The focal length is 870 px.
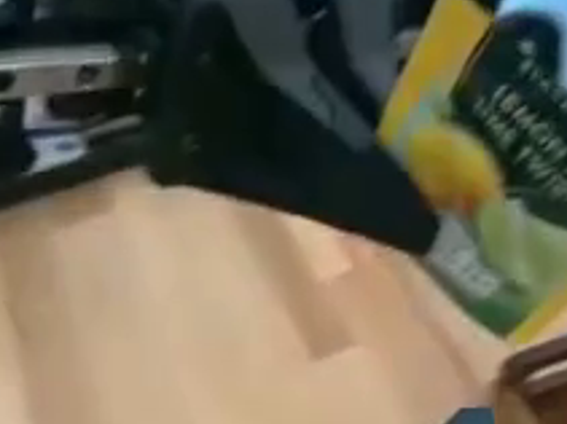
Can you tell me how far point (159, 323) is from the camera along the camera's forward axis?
532mm

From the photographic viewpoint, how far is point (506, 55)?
6.84 inches

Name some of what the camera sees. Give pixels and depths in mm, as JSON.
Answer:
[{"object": "held packet", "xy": [509, 167], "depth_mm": 186}]

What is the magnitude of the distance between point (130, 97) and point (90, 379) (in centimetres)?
30.3

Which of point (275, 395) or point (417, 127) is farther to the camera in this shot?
point (275, 395)

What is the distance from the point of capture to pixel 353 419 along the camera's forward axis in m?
0.464

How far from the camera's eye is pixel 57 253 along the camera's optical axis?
583mm

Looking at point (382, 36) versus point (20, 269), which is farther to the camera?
point (20, 269)

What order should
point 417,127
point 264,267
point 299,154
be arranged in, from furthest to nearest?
point 264,267
point 299,154
point 417,127

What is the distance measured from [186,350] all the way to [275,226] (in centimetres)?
10.4

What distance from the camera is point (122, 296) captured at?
551mm

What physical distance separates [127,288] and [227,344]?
78mm

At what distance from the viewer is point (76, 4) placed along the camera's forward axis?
0.251 metres

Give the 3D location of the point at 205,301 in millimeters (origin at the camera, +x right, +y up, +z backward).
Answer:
(-43, -54, -539)

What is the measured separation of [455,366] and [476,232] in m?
0.294

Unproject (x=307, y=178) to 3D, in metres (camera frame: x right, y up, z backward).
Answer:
(0.007, 0.008, -0.228)

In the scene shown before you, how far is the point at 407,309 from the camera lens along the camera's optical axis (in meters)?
0.511

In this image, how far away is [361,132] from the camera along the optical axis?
219 millimetres
